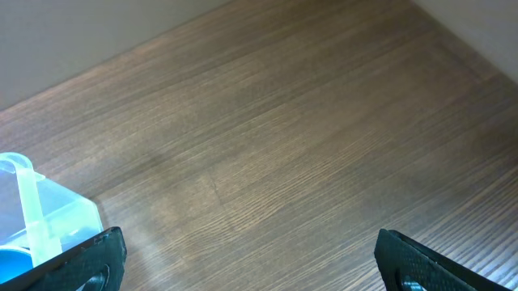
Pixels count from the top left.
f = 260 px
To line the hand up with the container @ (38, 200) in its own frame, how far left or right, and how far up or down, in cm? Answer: left: 20.2 centimeters, down: 7.6 centimeters
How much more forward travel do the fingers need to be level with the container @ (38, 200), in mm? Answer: about 123 millimeters
